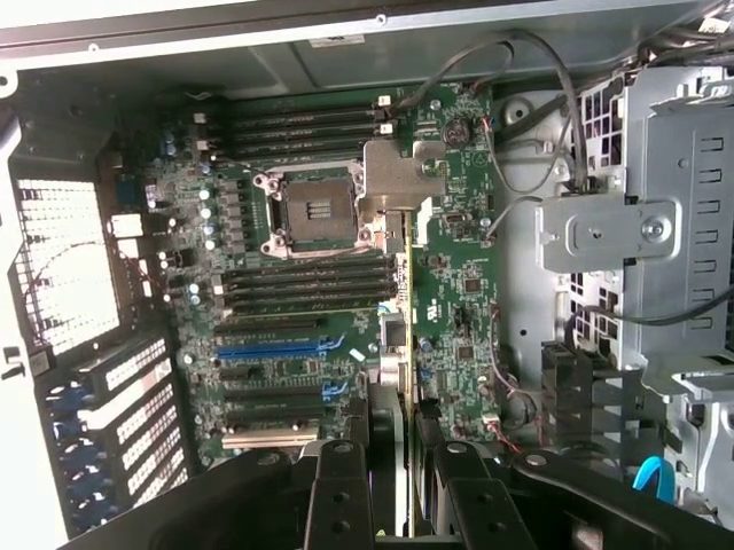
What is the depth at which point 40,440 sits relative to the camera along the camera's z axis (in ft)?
0.833

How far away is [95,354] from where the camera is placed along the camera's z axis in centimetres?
31.7

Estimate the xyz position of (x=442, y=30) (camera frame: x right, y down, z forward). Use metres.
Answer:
(0.041, -0.134, 0.240)

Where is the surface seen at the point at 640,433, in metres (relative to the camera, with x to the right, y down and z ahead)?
(0.191, 0.107, 0.311)

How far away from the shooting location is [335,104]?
0.354 metres

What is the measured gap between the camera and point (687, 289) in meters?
0.293

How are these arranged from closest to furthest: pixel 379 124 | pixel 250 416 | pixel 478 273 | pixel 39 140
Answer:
1. pixel 39 140
2. pixel 379 124
3. pixel 478 273
4. pixel 250 416

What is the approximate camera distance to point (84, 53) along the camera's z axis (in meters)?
0.215

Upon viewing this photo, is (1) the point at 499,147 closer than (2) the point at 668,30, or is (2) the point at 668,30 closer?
(2) the point at 668,30

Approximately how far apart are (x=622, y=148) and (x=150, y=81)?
0.312 m

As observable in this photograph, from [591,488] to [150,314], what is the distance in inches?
14.66

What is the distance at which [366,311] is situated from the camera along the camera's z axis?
0.386 metres

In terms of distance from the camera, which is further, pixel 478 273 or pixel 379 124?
pixel 478 273

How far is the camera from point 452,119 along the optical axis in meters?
0.349

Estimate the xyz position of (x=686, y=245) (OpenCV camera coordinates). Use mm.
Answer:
(206, -22, 288)

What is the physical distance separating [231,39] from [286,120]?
0.148 metres

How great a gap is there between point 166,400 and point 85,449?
0.093 meters

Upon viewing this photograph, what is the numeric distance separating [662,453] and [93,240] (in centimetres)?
43.8

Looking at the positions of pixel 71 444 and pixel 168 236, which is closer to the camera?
pixel 71 444

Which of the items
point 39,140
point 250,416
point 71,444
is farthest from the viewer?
point 250,416

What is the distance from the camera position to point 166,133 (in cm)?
36.5

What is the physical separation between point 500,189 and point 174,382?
326 mm

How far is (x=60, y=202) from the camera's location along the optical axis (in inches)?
11.85
